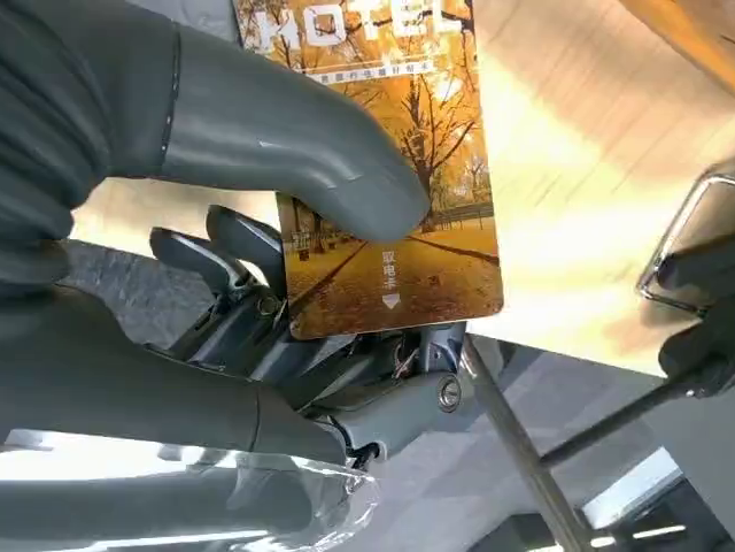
- lens-to-surface at <686, 423> distance: 89.5 centimeters
- lens-to-surface at <705, 357> distance: 27.4 centimeters
- lens-to-surface at <662, 70> distance: 19.4 centimeters
- lens-to-surface at <516, 430> distance: 145.1 centimeters
- lens-to-surface at <699, 329> distance: 28.1 centimeters
- lens-to-surface at <705, 452> distance: 84.7 centimeters
- depth of the surface at <705, 483>: 82.6 centimeters
- range the surface at <699, 329> to the surface at <705, 357>: 1.7 centimeters
